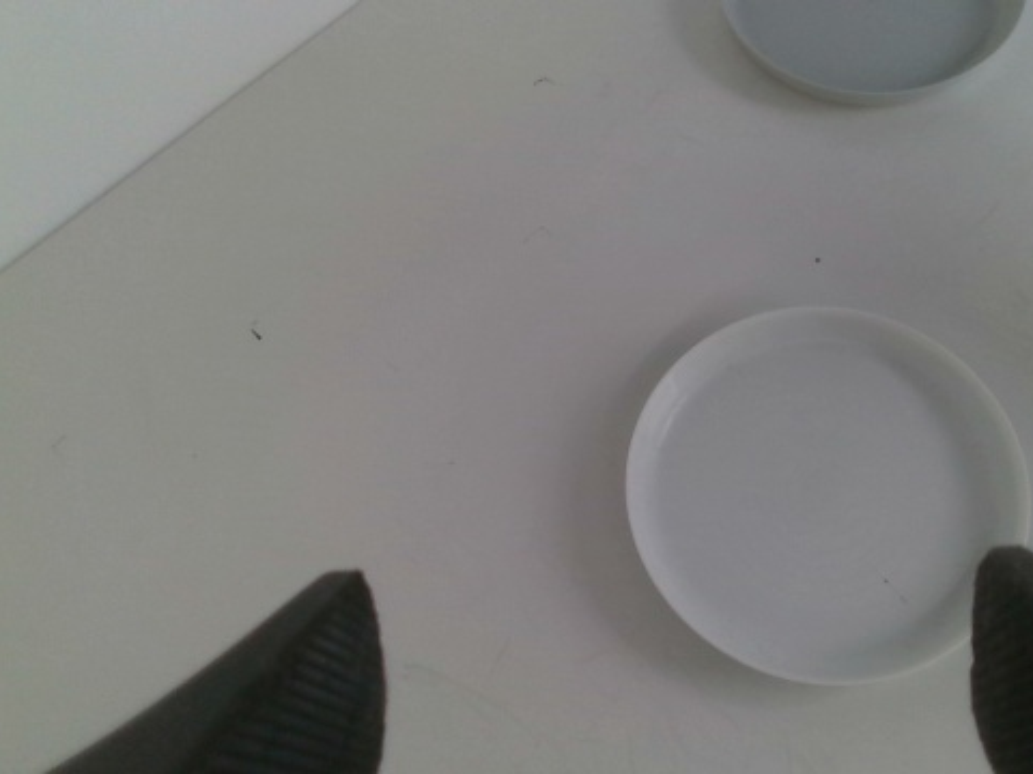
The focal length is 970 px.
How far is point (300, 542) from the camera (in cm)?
48.4
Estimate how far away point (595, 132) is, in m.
0.59
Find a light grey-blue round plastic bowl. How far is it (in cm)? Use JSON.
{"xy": [874, 46], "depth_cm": 60.4}
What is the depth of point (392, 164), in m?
0.59
